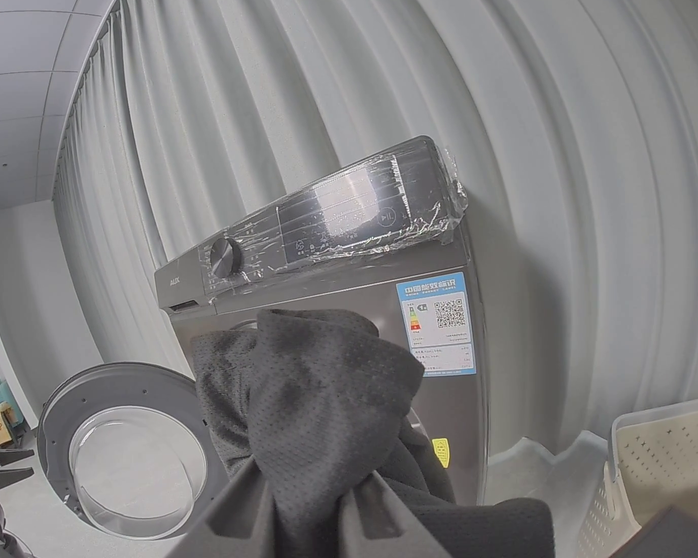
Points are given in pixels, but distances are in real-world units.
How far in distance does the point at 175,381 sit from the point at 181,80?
118.4 centimetres

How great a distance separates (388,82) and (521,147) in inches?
15.17

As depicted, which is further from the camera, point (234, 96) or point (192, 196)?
point (192, 196)

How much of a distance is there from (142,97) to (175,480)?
5.346 feet

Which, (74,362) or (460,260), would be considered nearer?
(460,260)

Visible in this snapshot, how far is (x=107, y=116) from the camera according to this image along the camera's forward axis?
1104mm

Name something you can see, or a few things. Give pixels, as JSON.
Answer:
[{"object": "black garment", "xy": [311, 399]}, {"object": "cream laundry basket", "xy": [691, 457]}]

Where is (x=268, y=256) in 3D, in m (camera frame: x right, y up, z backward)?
(-0.101, 0.029, -0.323)

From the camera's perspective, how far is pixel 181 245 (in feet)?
3.557

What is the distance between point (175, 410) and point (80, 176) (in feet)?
8.506

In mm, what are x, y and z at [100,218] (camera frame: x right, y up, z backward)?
(-1860, 515, -1449)

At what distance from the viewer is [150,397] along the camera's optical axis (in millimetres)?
389

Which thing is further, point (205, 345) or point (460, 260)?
point (460, 260)

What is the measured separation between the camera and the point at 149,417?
1.244 feet

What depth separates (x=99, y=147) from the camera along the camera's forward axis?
4.044 feet

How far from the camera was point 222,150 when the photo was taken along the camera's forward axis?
3.008 ft

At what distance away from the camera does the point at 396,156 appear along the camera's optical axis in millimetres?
243

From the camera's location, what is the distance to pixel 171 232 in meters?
1.073
